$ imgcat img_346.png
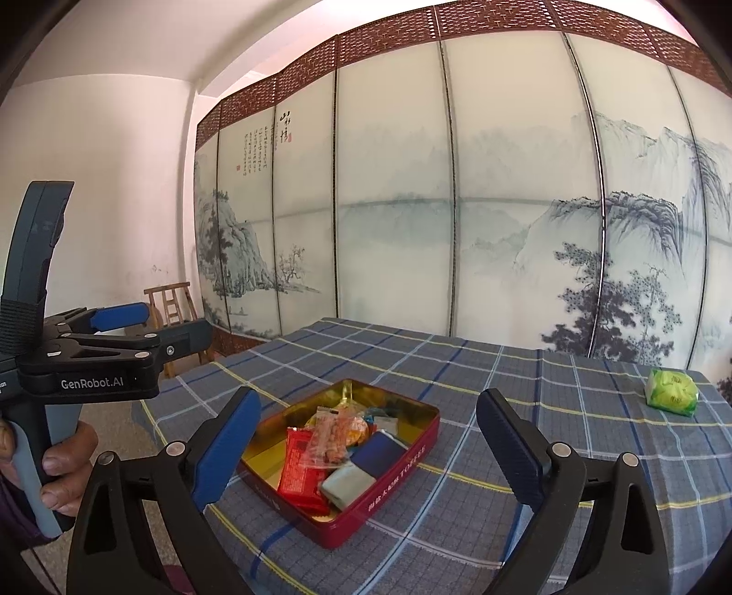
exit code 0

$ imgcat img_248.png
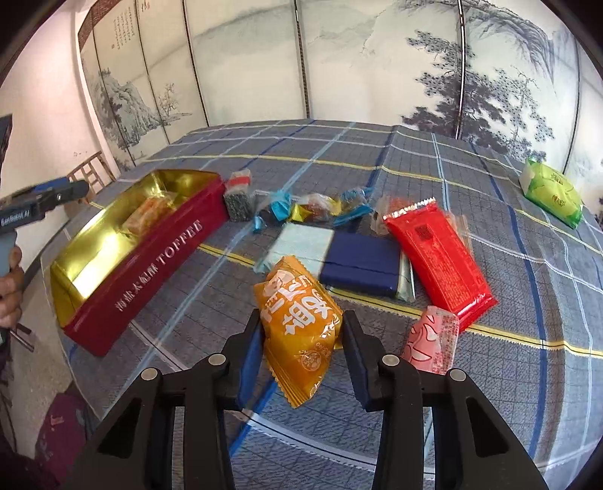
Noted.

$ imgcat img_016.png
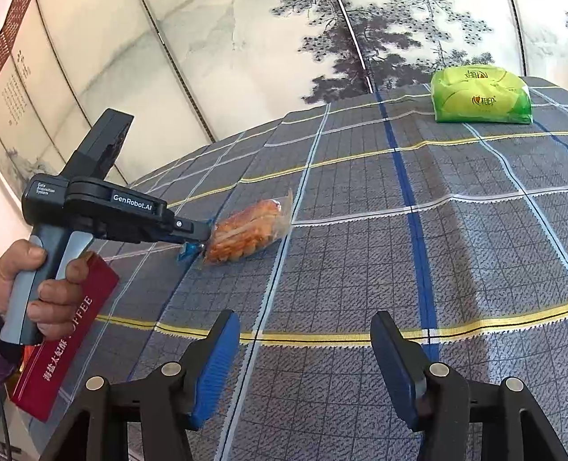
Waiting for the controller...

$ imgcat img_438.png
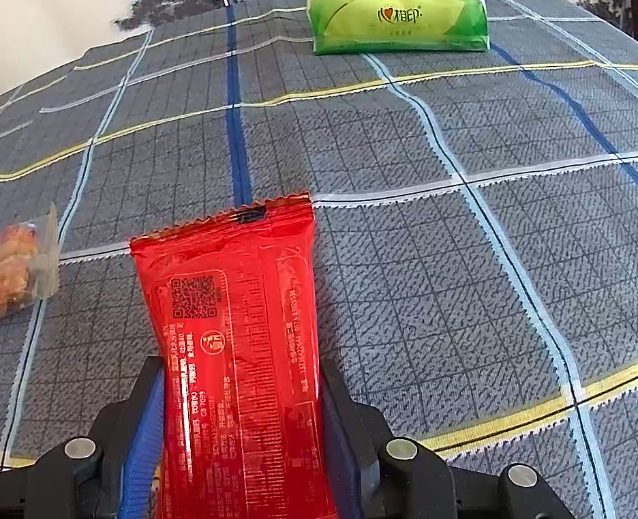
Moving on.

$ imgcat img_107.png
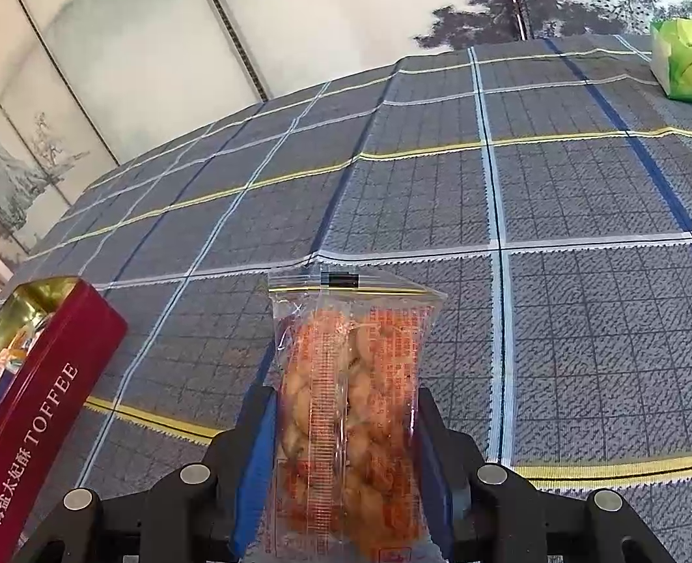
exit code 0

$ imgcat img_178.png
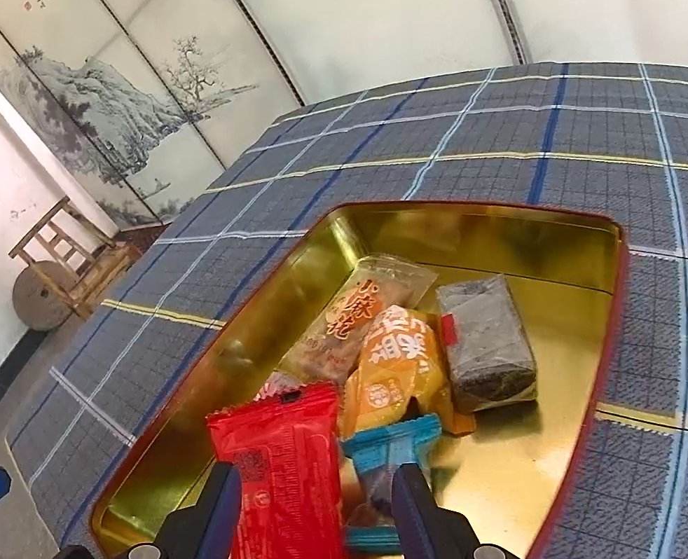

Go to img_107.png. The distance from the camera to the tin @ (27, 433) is 17.0cm.
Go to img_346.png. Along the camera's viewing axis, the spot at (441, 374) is 56.2cm out.
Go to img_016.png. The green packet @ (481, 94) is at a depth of 23.1cm.
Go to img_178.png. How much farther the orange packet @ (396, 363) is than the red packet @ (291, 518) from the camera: 2.8cm.
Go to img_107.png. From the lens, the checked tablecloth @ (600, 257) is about 15.3cm away.
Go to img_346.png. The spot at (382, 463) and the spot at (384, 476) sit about 4.3cm from each other.
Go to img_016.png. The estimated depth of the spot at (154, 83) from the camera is 70.2cm.
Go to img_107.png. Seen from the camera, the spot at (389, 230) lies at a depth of 21.9cm.
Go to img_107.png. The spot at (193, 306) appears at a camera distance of 23.7cm.
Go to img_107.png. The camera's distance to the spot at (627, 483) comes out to 8.9cm.
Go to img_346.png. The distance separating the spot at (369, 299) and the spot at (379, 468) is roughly 83.5cm.
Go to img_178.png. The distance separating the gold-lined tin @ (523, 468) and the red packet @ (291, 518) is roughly 9.3cm.
